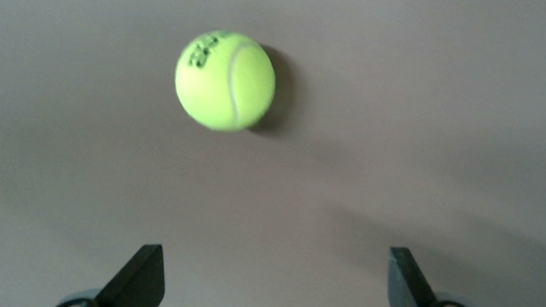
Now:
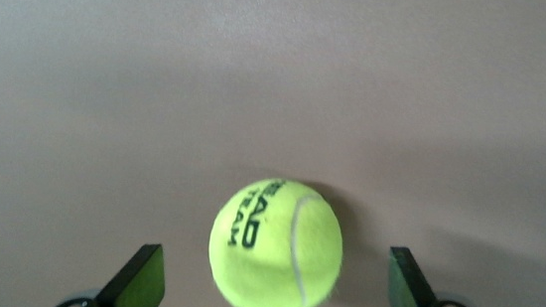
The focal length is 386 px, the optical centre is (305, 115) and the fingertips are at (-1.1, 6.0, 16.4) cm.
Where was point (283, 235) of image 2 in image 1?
[224, 62]
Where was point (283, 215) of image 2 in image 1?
[227, 50]
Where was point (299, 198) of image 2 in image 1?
[242, 42]
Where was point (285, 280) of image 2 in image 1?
[223, 91]
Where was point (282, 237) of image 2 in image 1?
[224, 63]
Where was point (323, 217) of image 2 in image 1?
[257, 57]
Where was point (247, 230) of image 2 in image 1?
[201, 56]
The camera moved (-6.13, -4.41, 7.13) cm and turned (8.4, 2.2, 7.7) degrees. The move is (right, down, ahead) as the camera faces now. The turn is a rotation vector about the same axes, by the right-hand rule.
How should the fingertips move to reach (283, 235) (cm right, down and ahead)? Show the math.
Same point in image 1: (224, 62)
Lens distortion: small
Without the rotation = (224, 62) rotated by (-8.4, -2.2, -7.7) degrees = (206, 131)
Parallax in y = 131 − 235 = -104 px
Pixels from centre = 131 − 115 = 16 px
Depth = (focal length × move down − pixels from centre × move ahead) / parallax = (386 × (-4.41) − 16 × 7.13) / (-104) = (-1702.26 − 114.08) / (-104) = -1816.34 / (-104) = 17.5 cm
Right of the camera = (x − centre x) × depth / focal length = (283 − 305) × 17.5 / 386 = -1.0 cm
Down from the camera = (y − centre y) × depth / focal length = (235 − 115) × 17.5 / 386 = 5.4 cm
Offset = (right, down, depth) − fingertips = (-1.0, 5.4, 17.5) − (-1.1, 6.0, 16.4) = (0.1, -0.6, 1.1) cm
Is that point where the fingertips would close? maybe
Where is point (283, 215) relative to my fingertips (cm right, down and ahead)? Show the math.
Same point in image 1: (227, 50)
Lens distortion: small
Without the rotation = (227, 50) rotated by (-8.4, -2.2, -7.7) degrees = (208, 119)
Parallax in y = 119 − 215 = -96 px
Pixels from centre = 119 − 115 = 4 px
Depth = (focal length × move down − pixels from centre × move ahead) / parallax = (386 × (-4.41) − 4 × 7.13) / (-96) = (-1702.26 − 28.52) / (-96) = -1730.78 / (-96) = 18.0 cm
Right of the camera = (x − centre x) × depth / focal length = (283 − 305) × 18.0 / 386 = -1.0 cm
Down from the camera = (y − centre y) × depth / focal length = (215 − 115) × 18.0 / 386 = 4.7 cm
Offset = (right, down, depth) − fingertips = (-1.0, 4.7, 18.0) − (-1.1, 6.0, 16.4) = (0.1, -1.3, 1.6) cm
Is that point where the fingertips would close? no
